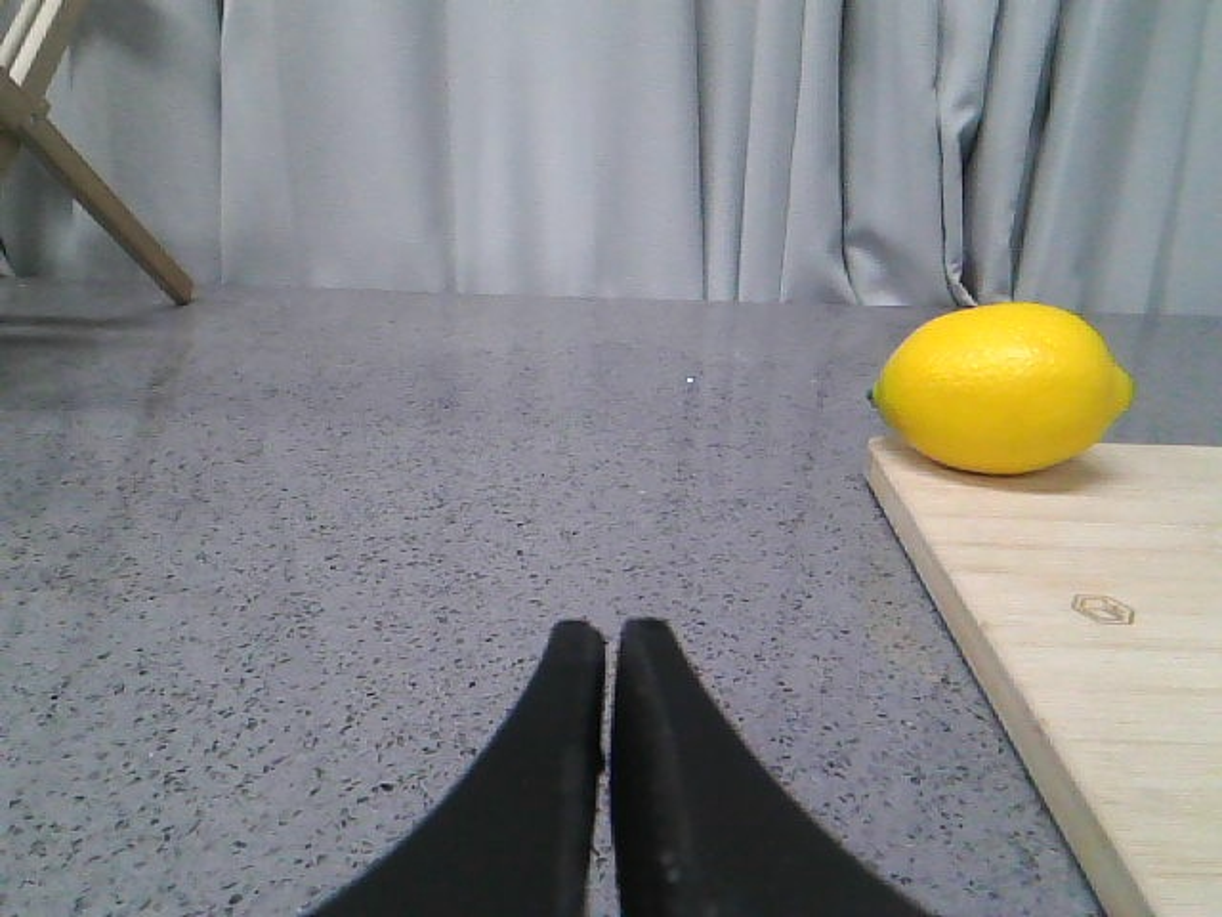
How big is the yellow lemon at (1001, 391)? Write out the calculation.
Actual size ≈ 6.8 cm
Opposite edges: (948, 314), (1053, 464)
Apparent size = √((1053 - 948)² + (464 - 314)²) = 183 px
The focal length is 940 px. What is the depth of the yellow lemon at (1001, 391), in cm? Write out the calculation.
Depth = focal length × actual size / apparent size = 940 × 6.8 / 183 = 34.9 cm
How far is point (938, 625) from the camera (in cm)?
30.7
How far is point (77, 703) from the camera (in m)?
0.262
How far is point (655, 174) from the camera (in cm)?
69.6
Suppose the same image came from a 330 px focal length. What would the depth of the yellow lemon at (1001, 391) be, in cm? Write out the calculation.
Depth = focal length × actual size / apparent size = 330 × 6.8 / 183 = 12.3 cm
